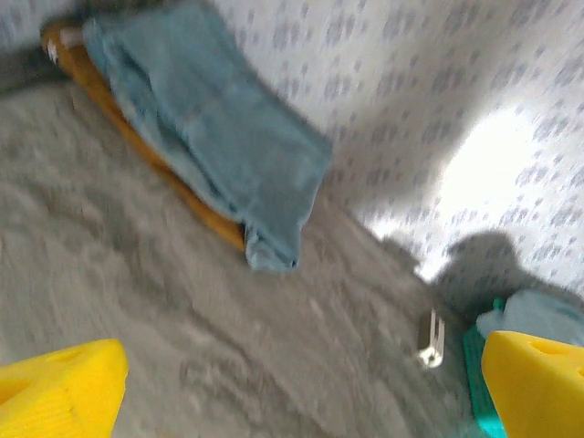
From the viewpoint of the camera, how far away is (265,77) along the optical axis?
2.011 ft

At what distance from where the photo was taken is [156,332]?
0.34 meters

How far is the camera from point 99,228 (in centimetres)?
36.4

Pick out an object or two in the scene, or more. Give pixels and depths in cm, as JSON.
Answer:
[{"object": "denim garment", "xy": [210, 128], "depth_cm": 45.6}, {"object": "tan-brown garment", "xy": [214, 222], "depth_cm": 45.5}]

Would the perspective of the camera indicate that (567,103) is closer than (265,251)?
No

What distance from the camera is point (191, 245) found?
429mm

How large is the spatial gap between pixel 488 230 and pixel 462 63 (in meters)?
0.33

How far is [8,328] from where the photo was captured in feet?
0.89

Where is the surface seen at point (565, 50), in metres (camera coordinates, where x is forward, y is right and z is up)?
(0.509, 0.386, 0.243)

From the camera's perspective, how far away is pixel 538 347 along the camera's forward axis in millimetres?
80

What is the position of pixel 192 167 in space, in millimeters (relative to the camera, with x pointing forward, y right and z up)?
(432, -126, 63)

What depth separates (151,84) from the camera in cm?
39.7

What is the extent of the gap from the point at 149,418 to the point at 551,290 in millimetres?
803

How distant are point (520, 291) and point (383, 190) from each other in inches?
15.14

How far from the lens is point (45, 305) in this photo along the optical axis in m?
0.30

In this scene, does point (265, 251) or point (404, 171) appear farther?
point (404, 171)

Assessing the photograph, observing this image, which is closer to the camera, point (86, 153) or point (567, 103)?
point (86, 153)

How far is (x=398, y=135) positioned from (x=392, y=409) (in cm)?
43.6
